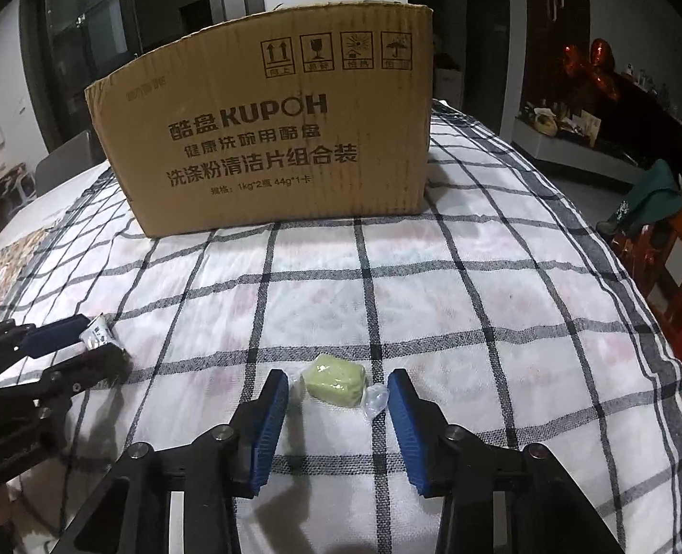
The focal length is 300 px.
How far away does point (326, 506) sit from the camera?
3.44 inches

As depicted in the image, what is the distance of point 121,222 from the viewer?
0.848 ft

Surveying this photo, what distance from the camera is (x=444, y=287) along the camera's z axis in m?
0.162

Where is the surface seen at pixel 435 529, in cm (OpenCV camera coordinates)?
(3.7, 9.4, 7.6)

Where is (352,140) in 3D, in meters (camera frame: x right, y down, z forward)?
(0.007, -0.084, 0.167)

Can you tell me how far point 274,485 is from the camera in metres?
0.094

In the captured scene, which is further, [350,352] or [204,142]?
[204,142]

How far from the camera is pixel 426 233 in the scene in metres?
0.198

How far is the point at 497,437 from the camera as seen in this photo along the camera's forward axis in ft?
0.327

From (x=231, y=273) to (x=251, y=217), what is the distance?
0.168ft

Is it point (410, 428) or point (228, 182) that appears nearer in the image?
point (410, 428)

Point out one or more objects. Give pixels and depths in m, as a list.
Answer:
- green candy [336,381]: 0.118 m
- cardboard box [276,140]: 0.167 m

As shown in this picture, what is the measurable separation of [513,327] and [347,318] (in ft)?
0.299

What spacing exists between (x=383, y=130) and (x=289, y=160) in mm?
62

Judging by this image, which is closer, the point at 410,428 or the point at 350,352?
the point at 410,428

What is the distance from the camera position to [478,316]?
14.6cm

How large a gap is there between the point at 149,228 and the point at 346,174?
0.170m

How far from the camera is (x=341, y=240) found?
0.645 feet
